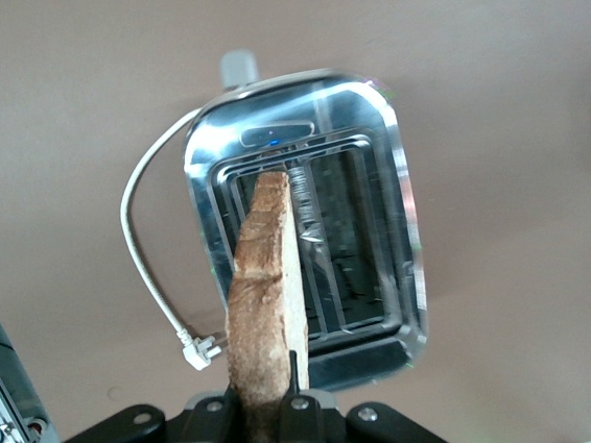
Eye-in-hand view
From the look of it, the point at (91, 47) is 41.3 cm from the camera.
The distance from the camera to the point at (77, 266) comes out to 47.1 cm.
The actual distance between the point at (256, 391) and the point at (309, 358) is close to 20.1 cm.
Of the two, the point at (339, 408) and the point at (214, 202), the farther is the point at (339, 408).
